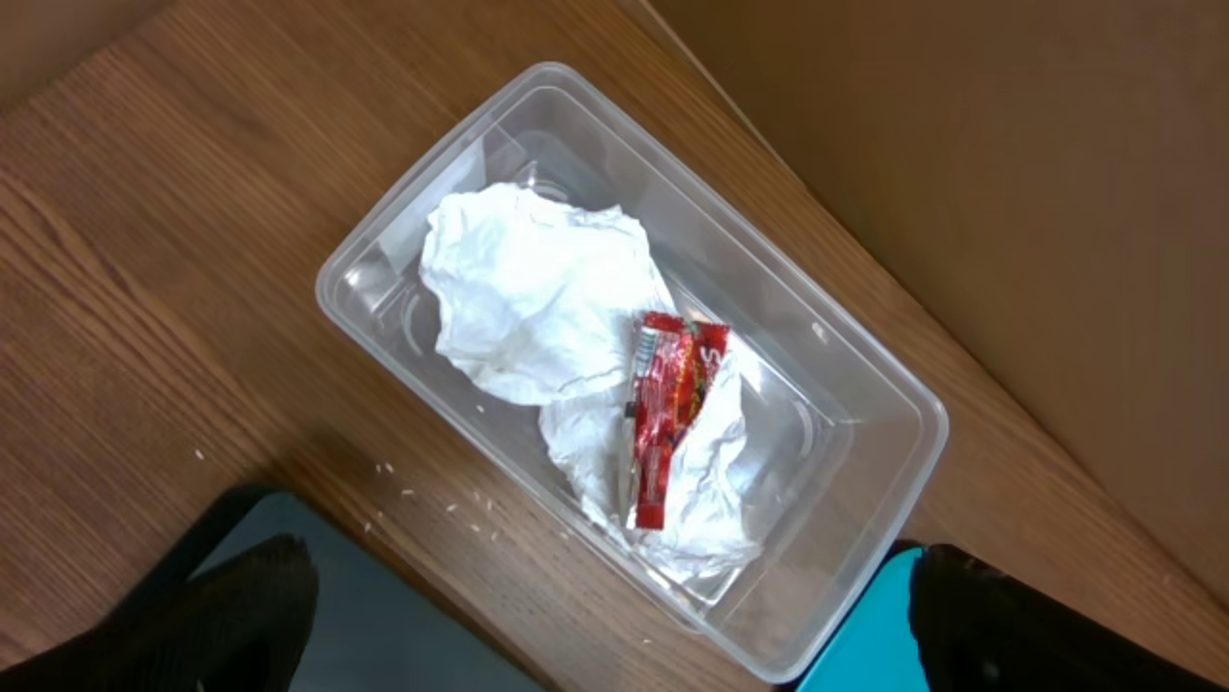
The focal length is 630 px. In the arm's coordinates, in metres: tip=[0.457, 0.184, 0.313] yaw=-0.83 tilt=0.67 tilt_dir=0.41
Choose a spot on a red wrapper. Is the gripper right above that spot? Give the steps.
Red wrapper: pixel (680, 346)
Going straight down, the gripper lands at: (491, 481)
Offset right in the picture ≈ 0.112 m
Offset up in the picture ≈ 0.086 m
Picture right, in the arm's axes = (cos(yaw), sin(yaw)) = (cos(-0.83), sin(-0.83)) = (0.675, -0.738)
Picture up, in the arm's axes = (-sin(yaw), cos(yaw)) = (0.738, 0.675)
Move = offset right * picture right + offset up * picture up = 0.112 * (0.675, -0.738) + 0.086 * (0.738, 0.675) = (0.139, -0.025) m
Target = tip + move = (0.457, 0.184) + (0.139, -0.025) = (0.596, 0.159) m
Distance to move = sqrt(0.139^2 + (-0.025)^2) = 0.141 m
Lined up (within 0.02 m)? 0.141 >= 0.02, so no
